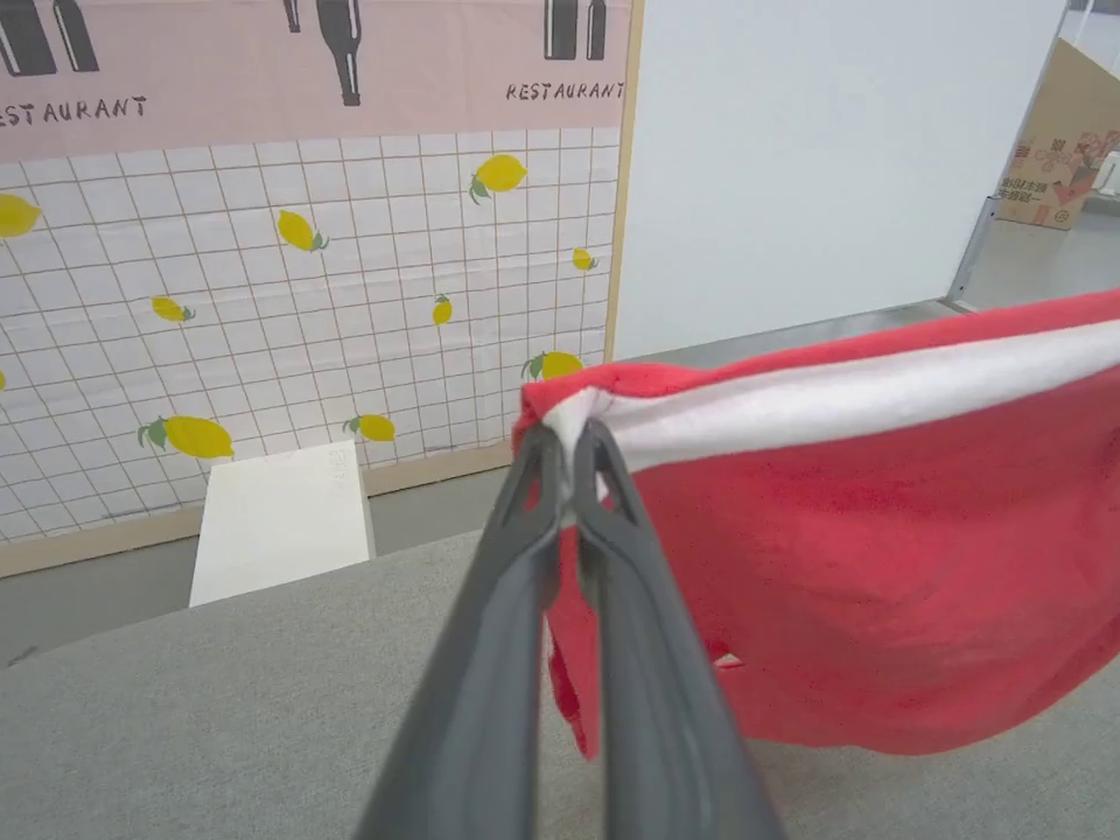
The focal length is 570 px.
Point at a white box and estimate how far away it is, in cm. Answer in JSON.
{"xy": [279, 518], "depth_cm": 81.8}
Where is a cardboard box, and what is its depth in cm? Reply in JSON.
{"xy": [1068, 140], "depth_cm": 221.8}
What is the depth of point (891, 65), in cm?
113.1
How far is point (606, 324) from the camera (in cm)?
101.0
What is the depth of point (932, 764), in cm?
35.6
